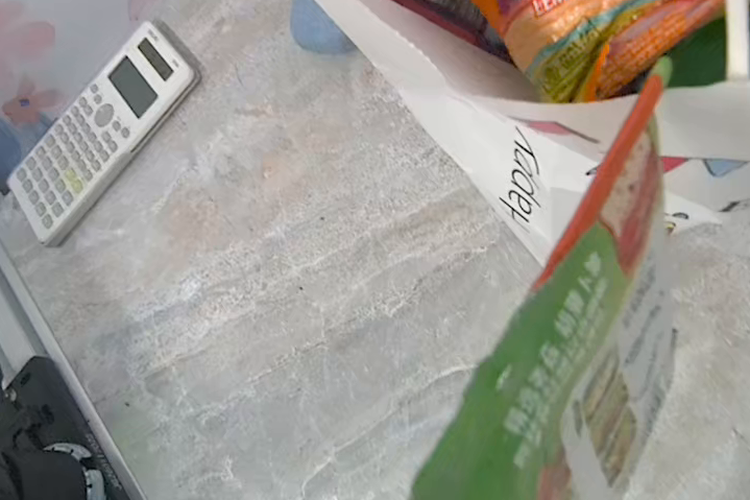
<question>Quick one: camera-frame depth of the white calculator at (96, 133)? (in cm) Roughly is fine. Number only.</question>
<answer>55</answer>
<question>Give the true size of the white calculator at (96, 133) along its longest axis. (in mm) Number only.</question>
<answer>168</answer>
